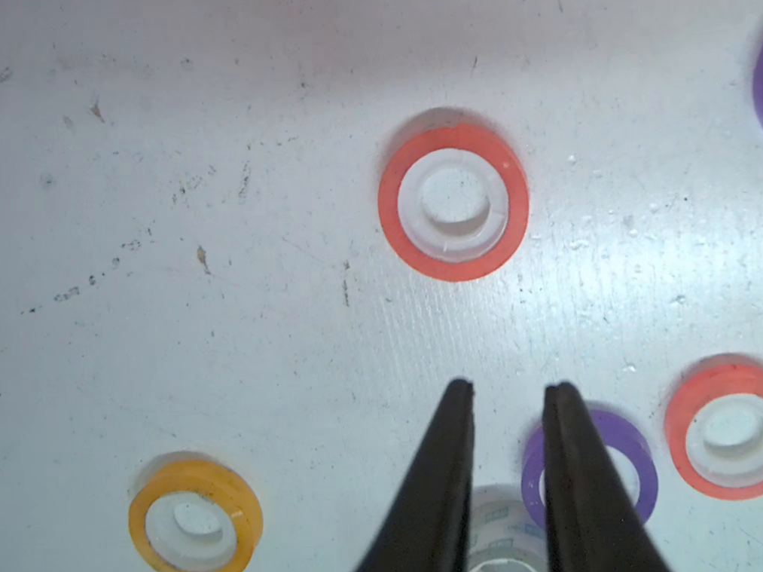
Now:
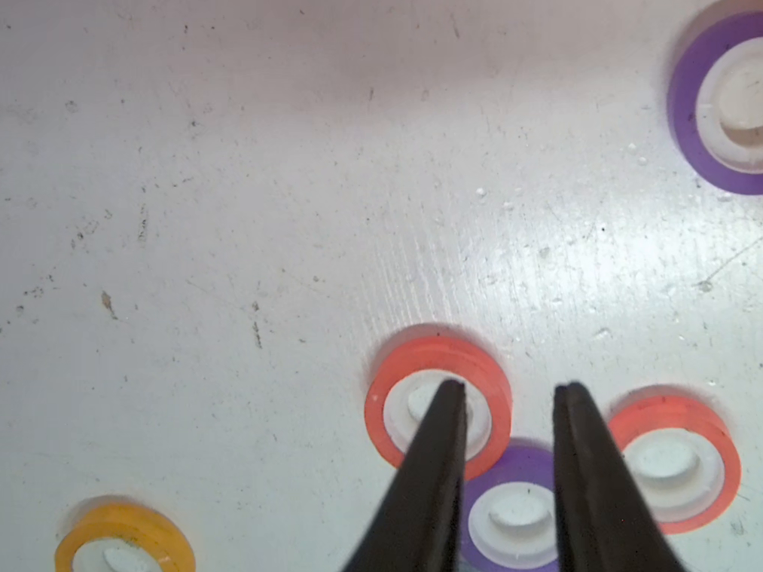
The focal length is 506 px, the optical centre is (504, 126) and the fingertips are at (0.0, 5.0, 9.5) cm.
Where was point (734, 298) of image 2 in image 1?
out of view
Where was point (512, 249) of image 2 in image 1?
[598, 215]
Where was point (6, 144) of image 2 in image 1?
[119, 99]
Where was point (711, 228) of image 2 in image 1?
out of view
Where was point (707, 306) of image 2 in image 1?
out of view
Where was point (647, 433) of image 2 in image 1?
[717, 399]
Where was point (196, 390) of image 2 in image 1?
[281, 347]
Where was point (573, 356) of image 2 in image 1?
[649, 323]
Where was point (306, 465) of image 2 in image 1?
[381, 425]
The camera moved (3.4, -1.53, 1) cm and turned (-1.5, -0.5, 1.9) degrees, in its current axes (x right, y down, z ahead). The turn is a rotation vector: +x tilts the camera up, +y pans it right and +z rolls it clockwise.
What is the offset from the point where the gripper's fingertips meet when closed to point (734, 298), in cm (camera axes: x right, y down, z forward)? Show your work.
Match in image 1: out of view, so can't triangulate
Depth by eye ≈ 17.6 cm
Right of the camera ≈ 8.0 cm
Down from the camera ≈ 5.6 cm
Offset = (right, down, depth) - fingertips = (8.0, 5.6, 17.6) - (0.0, 5.0, 9.5) = (8.0, 0.6, 8.1) cm
Between the fingers? no
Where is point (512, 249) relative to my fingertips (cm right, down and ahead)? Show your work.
Match in image 1: (598, 215)
Lens distortion: small
With the camera's turn undone = (598, 215) rotated by (1.5, 0.5, -1.9) degrees = (605, 198)
Shift in x = 605 - 512 = 93 px
Pixels from centre = 605 - 504 = 101 px
Depth = (focal length × move right - pixels from centre × move ahead) / shift = (506 × 3.4 - 101 × 1) / 93 = (1720.4 - 101) / 93 = 1619.4 / 93 = 17.4 cm
Right of the camera ≈ 0.3 cm
Down from the camera ≈ 3.9 cm
Offset = (right, down, depth) - fingertips = (0.3, 3.9, 17.4) - (0.0, 5.0, 9.5) = (0.3, -1.1, 7.9) cm
Between the fingers? no
